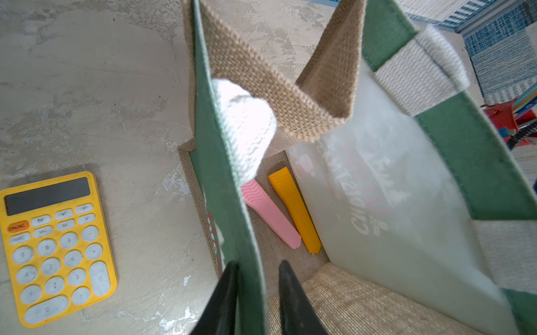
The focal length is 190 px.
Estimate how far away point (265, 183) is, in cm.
30.6
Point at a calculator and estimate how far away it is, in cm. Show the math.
Pixel: (54, 236)
Endpoints: (42, 181), (71, 312)
Size in pixels = sqrt((71 - 42)^2 + (312 - 181)^2) = 134 px
Real size ≈ 13.9 cm
Distance from the camera = focal length * real size / size in pixels = 190 * 13.9 / 134 = 19.7 cm
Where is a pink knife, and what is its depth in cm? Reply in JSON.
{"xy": [256, 197], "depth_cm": 27.7}
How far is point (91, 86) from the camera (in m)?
0.258
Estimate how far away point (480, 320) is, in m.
0.127
